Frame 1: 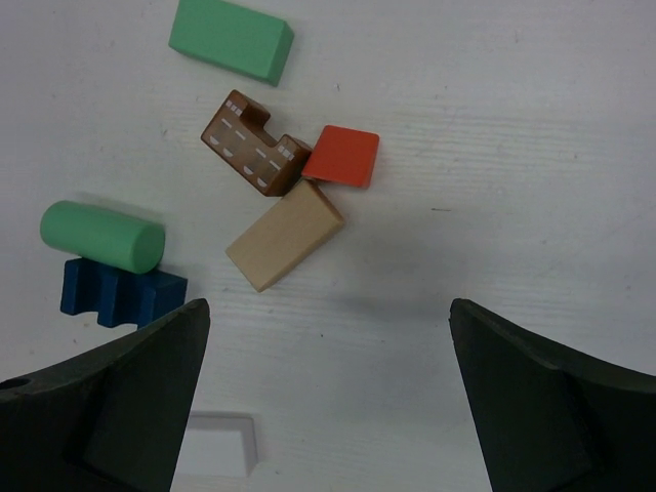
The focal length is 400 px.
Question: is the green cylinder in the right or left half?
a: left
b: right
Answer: a: left

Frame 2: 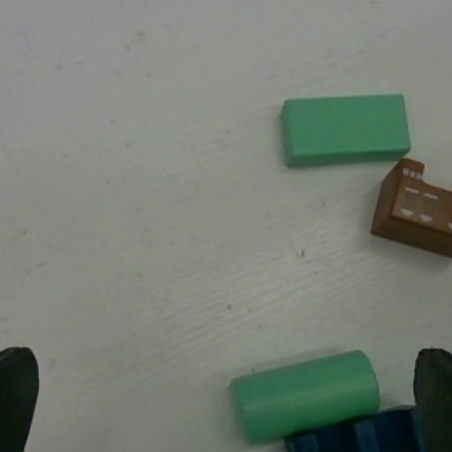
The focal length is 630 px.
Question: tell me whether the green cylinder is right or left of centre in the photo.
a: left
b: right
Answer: b: right

